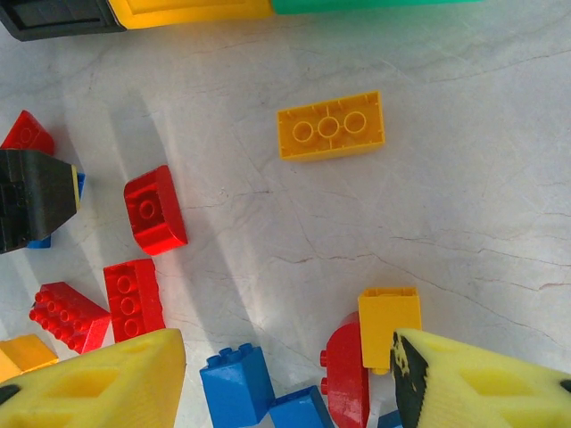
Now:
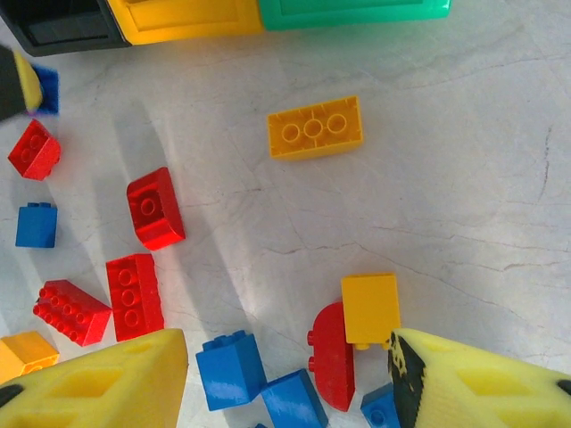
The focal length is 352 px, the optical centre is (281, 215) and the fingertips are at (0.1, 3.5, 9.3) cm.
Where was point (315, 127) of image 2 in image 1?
[330, 125]
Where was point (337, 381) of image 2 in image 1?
[352, 404]
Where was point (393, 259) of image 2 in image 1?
[414, 273]
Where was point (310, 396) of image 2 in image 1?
[321, 417]
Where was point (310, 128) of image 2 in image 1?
[324, 127]
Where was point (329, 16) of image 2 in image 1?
out of view
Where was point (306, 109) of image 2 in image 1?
[320, 105]
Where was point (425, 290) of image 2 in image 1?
[449, 308]
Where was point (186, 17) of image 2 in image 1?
out of view
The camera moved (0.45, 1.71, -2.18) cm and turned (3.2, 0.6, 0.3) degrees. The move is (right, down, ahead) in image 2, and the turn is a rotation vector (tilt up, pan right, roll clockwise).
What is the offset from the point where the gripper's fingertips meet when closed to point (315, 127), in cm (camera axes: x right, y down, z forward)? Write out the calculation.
Match in image 1: (330, 125)
Lens distortion: small
With the camera's turn undone = (330, 125) rotated by (-3.2, -0.6, -0.3) degrees = (325, 146)
Parallax in y = 146 - 127 = 19 px
Pixels from centre = 146 - 215 = -69 px
Depth = (focal length × move down - pixels from centre × move ahead) / parallax = (352 × 1.71 - (-69) × (-2.18)) / 19 = (601.92 - 150.42) / 19 = 451.5 / 19 = 23.8 cm
Right of the camera = (x - centre x) × depth / focal length = (315 - 281) × 23.8 / 352 = 2.3 cm
Down from the camera = (y - centre y) × depth / focal length = (127 - 215) × 23.8 / 352 = -6.0 cm
From the fingertips = (right, down, depth) - fingertips = (2.3, -6.0, 23.8) - (0.1, 3.5, 9.3) = (2.2, -9.5, 14.5) cm
Between the fingers? no
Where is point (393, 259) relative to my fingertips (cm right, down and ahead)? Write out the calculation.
Match in image 1: (414, 273)
Lens distortion: small
With the camera's turn undone = (414, 273) rotated by (-3.2, -0.6, -0.3) degrees = (412, 292)
Parallax in y = 292 - 259 = 33 px
Pixels from centre = 292 - 215 = 77 px
Depth = (focal length × move down - pixels from centre × move ahead) / parallax = (352 × 1.71 - 77 × (-2.18)) / 33 = (601.92 - (-167.86)) / 33 = 769.78 / 33 = 23.3 cm
Right of the camera = (x - centre x) × depth / focal length = (393 - 281) × 23.3 / 352 = 7.4 cm
Down from the camera = (y - centre y) × depth / focal length = (259 - 215) × 23.3 / 352 = 2.9 cm
From the fingertips = (right, down, depth) - fingertips = (7.4, 2.9, 23.3) - (0.1, 3.5, 9.3) = (7.3, -0.6, 14.0) cm
Between the fingers? no
